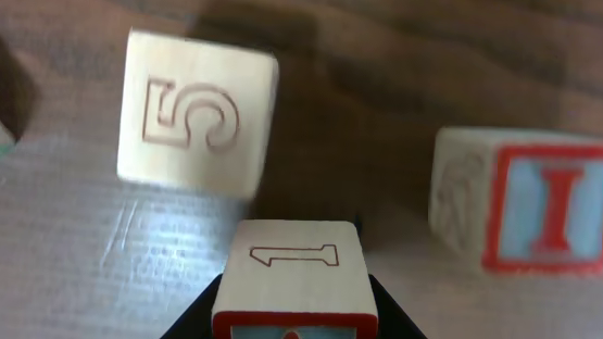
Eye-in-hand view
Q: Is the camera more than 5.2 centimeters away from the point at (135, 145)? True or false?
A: true
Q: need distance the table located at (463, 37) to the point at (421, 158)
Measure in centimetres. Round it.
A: 4 centimeters
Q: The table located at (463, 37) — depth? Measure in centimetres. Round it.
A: 10 centimeters
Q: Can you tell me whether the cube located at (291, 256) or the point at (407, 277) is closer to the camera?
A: the cube located at (291, 256)
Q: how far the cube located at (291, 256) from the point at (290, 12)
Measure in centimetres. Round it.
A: 6 centimeters
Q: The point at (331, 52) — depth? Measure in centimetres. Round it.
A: 10 centimeters
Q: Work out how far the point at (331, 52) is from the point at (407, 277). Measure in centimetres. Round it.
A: 7 centimeters
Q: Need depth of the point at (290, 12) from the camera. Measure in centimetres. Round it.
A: 10 centimeters
